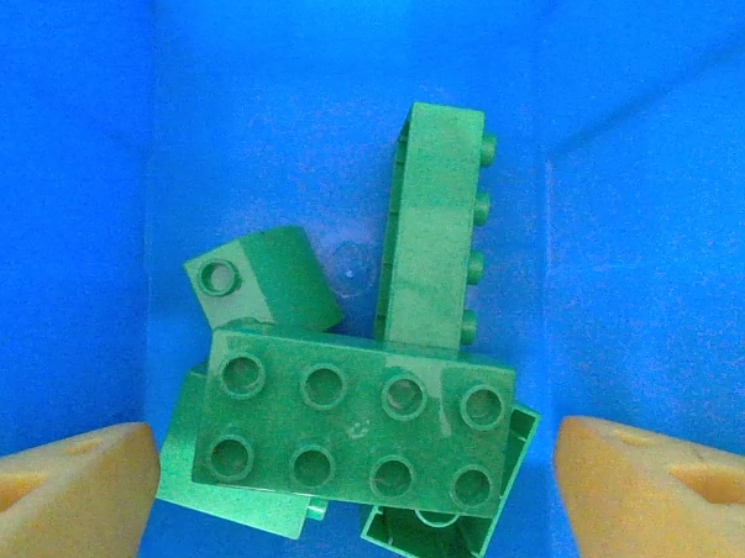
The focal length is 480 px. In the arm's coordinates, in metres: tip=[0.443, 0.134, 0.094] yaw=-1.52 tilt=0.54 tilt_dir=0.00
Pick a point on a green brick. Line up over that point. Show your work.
Green brick: at (337, 416)
Going straight down, the gripper lands at: (356, 444)
Gap right in the picture ≈ -0.004 m
Gap up in the picture ≈ 0.007 m
Picture right, in the arm's axes = (cos(yaw), sin(yaw)) = (cos(-1.52), sin(-1.52)) = (0.051, -0.999)
Picture up, in the arm's axes = (-sin(yaw), cos(yaw)) = (0.999, 0.051)
Move = gap right × picture right + gap up × picture up = -0.004 × (0.051, -0.999) + 0.007 × (0.999, 0.051) = (0.007, 0.004) m
Target = tip + move = (0.443, 0.134) + (0.007, 0.004) = (0.450, 0.138) m
Distance to move = √(0.007² + 0.004²) = 0.008 m
Already lined up (within 0.02 m)? 0.008 < 0.02, so yes
